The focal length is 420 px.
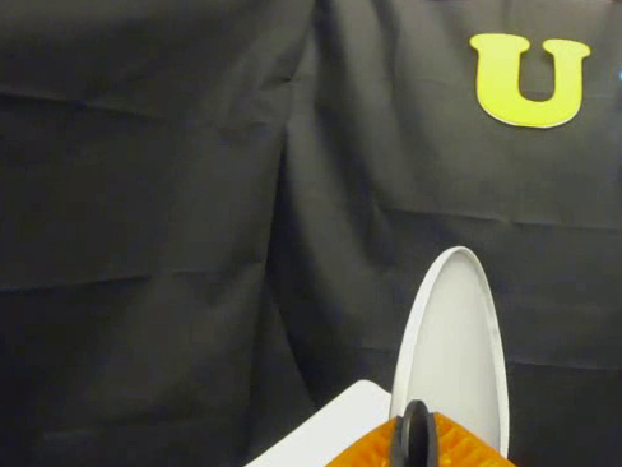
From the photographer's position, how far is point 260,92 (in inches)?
37.77

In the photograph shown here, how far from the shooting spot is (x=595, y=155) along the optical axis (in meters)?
0.814

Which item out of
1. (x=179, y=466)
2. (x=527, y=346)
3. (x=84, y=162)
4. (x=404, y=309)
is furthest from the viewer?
(x=404, y=309)

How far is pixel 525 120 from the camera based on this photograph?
2.937ft

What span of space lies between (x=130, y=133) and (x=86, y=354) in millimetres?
441

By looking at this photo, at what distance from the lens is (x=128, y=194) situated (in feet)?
2.325

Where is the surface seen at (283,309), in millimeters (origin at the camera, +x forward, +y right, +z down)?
(1044, -75, 217)

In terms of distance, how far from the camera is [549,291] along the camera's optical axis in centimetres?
84.1

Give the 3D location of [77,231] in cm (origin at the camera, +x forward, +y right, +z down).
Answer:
(62.9, -40.2, -0.8)

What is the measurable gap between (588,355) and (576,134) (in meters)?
0.626

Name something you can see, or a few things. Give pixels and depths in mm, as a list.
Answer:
- black cloth wall (106,156): 665 mm

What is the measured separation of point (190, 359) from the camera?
80.9 cm

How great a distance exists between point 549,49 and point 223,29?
819mm

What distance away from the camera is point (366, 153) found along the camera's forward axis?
1.001 metres

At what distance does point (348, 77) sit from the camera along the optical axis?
39.59 inches

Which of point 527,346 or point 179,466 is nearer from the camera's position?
point 179,466

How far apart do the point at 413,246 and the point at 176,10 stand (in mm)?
830

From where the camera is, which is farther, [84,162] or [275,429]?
[275,429]
